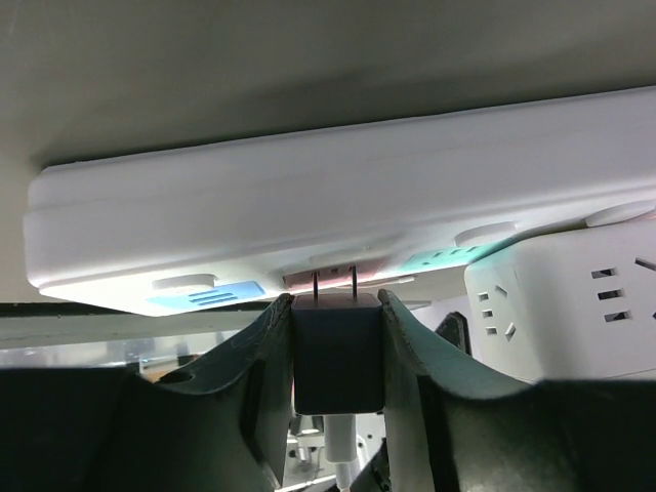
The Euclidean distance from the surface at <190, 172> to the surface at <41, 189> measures 3.5 centimetres.
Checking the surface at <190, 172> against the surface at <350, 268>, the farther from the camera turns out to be the surface at <350, 268>.
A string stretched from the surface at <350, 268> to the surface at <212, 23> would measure 8.3 centimetres.
